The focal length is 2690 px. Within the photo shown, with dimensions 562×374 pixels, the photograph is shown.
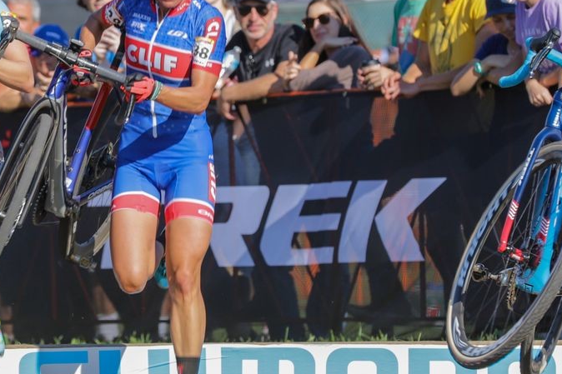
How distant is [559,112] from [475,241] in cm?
78

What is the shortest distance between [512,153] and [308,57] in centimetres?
248

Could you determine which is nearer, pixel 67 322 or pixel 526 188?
pixel 526 188

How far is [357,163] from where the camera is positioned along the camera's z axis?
60.5 feet

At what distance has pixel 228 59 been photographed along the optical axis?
49.4 ft

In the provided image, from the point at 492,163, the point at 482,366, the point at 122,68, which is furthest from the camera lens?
the point at 492,163

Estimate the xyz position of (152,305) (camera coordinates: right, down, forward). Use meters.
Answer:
(-0.91, 0.84, 19.08)

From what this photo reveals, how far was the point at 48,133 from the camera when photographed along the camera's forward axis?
13982mm

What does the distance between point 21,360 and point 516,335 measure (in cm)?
401

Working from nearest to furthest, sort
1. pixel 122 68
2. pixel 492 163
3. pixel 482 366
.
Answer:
pixel 482 366 < pixel 122 68 < pixel 492 163

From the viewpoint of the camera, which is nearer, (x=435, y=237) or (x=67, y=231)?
(x=67, y=231)

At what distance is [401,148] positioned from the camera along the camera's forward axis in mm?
18242

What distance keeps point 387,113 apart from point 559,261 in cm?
623

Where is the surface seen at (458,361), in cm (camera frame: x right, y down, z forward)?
(85, 84, 1295)

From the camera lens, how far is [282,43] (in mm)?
19716

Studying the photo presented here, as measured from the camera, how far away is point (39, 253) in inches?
760

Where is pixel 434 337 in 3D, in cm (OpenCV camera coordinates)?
(103, 101, 1803)

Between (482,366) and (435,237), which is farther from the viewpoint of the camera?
(435,237)

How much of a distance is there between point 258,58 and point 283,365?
470 cm

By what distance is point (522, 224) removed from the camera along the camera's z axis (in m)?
13.6

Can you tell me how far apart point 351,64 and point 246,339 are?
221 cm

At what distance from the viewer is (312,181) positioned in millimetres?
18565

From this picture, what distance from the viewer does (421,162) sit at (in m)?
18.1
